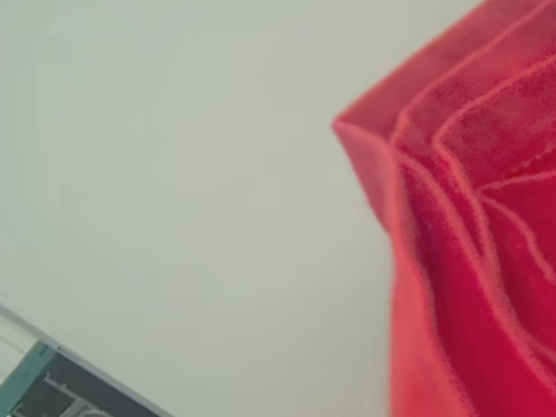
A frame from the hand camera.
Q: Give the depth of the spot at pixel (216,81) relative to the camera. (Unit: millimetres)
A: 708 mm
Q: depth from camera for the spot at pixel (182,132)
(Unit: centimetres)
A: 76.0 cm
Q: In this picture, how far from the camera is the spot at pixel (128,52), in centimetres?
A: 73.3 cm
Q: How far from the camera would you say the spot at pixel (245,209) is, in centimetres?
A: 78.7 cm
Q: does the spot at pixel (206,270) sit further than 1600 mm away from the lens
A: nope
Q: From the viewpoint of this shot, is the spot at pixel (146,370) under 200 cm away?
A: yep
